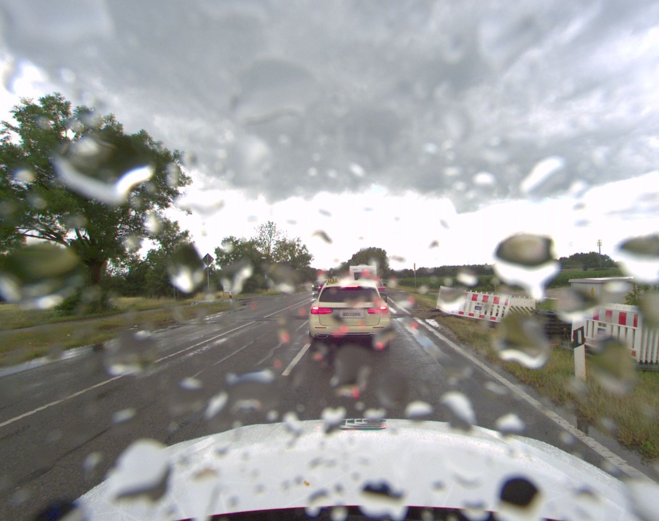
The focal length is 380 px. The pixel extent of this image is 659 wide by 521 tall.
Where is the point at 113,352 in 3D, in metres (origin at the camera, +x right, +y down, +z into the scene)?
(-5.17, 2.19, 9.32)

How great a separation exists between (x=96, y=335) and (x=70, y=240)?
11.8 meters

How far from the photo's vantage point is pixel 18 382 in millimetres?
6576

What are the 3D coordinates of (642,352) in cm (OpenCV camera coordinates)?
(596, 173, 678)

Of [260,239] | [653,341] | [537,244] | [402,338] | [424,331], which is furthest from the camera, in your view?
[260,239]

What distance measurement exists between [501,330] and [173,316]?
617 inches

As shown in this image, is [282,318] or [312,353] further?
[282,318]

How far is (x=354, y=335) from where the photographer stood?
7.45 metres

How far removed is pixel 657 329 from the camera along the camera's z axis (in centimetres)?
674

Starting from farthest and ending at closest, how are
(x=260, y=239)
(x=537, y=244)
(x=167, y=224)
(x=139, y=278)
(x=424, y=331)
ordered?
(x=139, y=278) → (x=260, y=239) → (x=167, y=224) → (x=537, y=244) → (x=424, y=331)

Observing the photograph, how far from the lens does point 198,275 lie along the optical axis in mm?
72545

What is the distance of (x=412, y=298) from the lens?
28.1 m

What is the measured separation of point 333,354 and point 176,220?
26666mm

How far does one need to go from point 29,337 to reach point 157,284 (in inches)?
2083

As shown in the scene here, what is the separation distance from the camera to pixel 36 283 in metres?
68.2

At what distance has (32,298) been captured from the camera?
220 ft

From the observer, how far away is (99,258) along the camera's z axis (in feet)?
80.1

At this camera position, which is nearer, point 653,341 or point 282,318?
point 653,341

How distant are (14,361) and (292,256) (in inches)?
2789

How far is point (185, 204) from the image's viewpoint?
2553 centimetres

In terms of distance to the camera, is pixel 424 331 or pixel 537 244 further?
pixel 537 244

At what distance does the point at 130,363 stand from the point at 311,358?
139 inches

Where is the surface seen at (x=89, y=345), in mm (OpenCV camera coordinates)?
(-6770, 2404, 11031)
